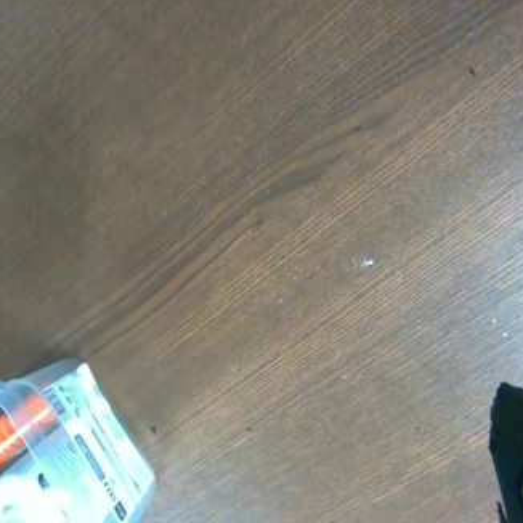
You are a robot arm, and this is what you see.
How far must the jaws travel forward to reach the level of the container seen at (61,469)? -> About 5.3in, forward only.
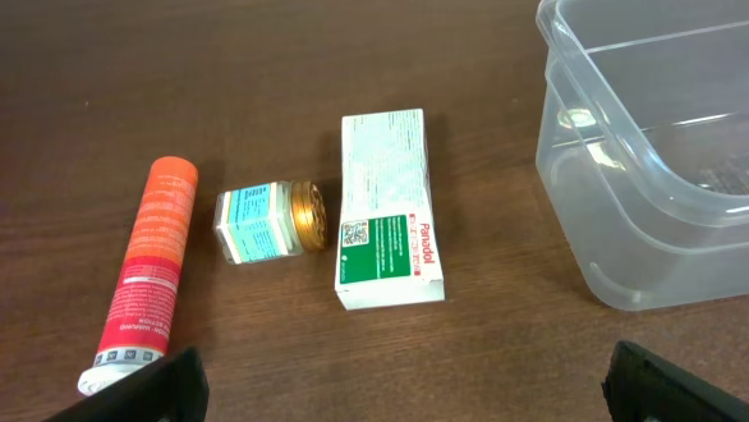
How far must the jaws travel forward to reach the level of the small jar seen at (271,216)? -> About 4.7in, forward only.
